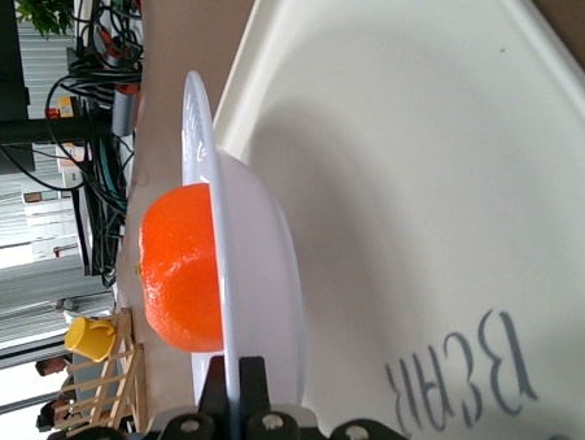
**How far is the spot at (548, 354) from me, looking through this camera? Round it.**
I'd estimate 6 inches.

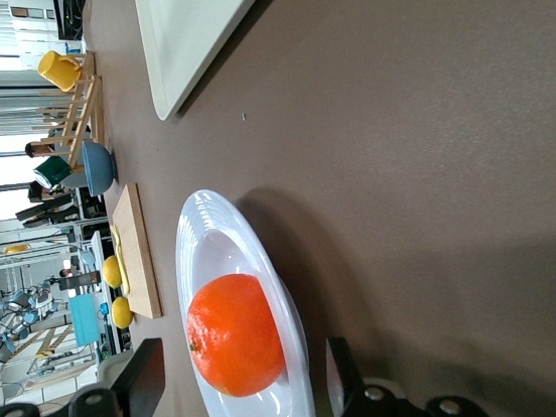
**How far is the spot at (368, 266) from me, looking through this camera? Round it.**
I'd estimate 7 inches.

